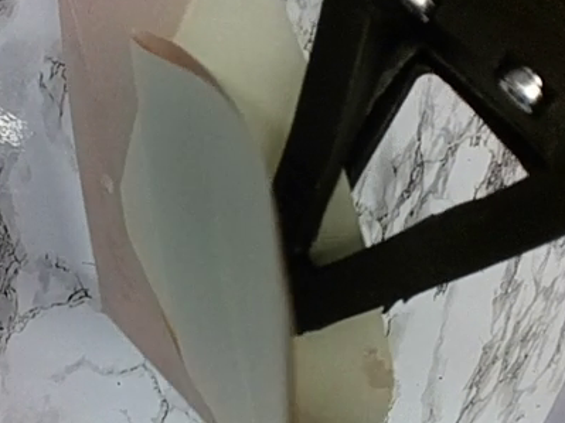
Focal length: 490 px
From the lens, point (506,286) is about 41.5 centimeters away.
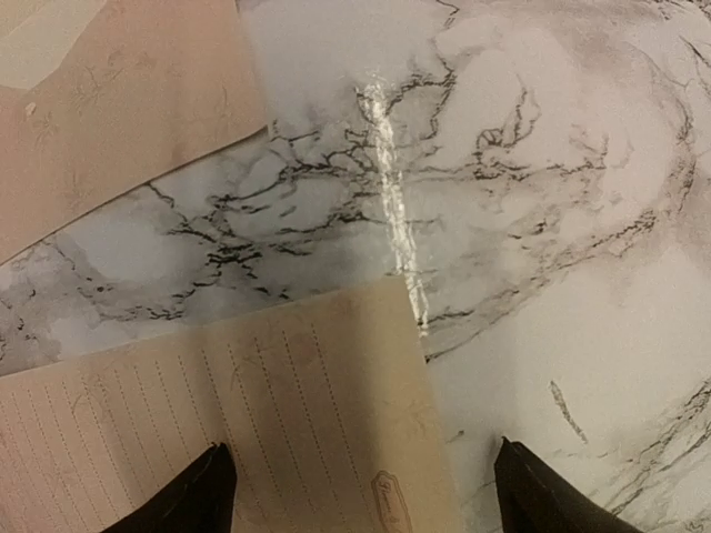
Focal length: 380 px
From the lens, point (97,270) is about 9.6 centimeters away.
